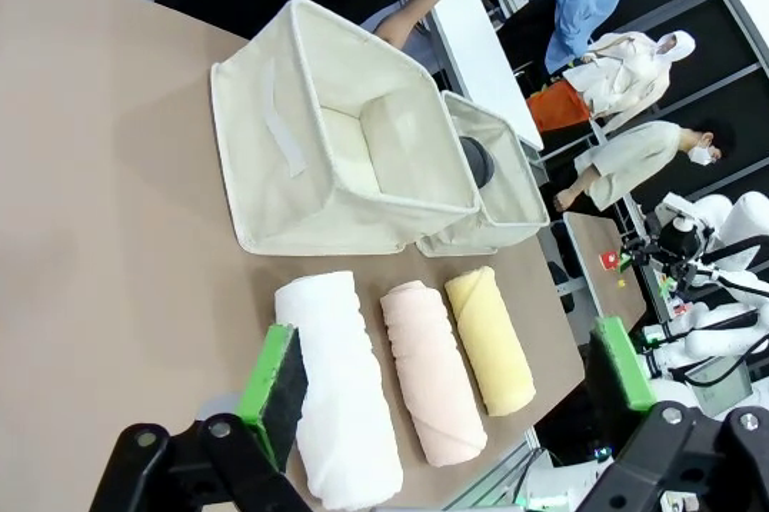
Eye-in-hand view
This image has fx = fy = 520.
To grasp the cream towel roll at pixel (432, 372), what opening width is needed? Measure in centimetres. -> 7.4 centimeters
In this picture, how far from the camera is the yellow towel? Measure in centimetres. -> 68.8 centimeters
